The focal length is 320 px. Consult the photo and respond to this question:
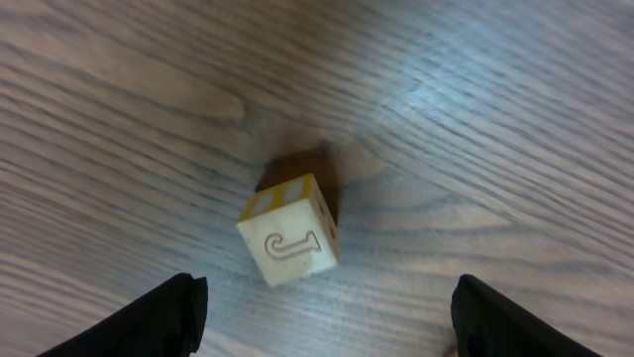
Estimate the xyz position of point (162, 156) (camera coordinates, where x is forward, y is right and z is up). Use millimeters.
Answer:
(143, -70, 10)

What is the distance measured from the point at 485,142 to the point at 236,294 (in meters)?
0.14

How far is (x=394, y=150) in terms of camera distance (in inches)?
5.44

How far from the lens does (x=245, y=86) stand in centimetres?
13.2

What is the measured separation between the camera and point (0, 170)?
14.9cm

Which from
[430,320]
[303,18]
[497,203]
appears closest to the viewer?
[303,18]

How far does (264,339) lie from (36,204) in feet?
0.43

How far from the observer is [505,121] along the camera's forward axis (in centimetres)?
13.2

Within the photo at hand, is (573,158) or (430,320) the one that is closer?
(573,158)

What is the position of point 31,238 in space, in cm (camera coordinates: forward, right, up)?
(16.0, -14.5, -3.0)

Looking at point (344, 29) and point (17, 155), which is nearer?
point (344, 29)

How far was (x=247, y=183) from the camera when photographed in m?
0.15

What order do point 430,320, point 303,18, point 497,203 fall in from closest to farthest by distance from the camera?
point 303,18
point 497,203
point 430,320

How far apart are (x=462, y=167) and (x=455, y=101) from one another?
0.03 m

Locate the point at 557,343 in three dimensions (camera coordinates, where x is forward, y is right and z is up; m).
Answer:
(0.061, 0.046, -0.032)

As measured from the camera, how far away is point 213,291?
166mm

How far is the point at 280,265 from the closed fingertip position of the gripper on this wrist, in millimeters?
31

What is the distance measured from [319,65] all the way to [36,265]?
17.6 centimetres

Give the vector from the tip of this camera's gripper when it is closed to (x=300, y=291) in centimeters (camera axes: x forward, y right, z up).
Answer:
(6.8, -0.8, -2.3)

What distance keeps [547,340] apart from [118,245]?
0.17 meters

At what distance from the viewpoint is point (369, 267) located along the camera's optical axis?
15.7 cm

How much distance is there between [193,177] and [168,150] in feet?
0.05

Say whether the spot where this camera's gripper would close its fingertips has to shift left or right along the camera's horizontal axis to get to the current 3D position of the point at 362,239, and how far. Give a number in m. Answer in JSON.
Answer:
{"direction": "right", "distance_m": 0.022}

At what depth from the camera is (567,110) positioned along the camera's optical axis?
0.13m

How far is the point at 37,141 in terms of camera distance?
144 millimetres

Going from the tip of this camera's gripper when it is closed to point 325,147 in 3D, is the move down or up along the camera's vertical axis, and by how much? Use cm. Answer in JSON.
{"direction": "up", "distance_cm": 4.7}

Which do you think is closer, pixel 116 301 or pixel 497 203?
pixel 497 203
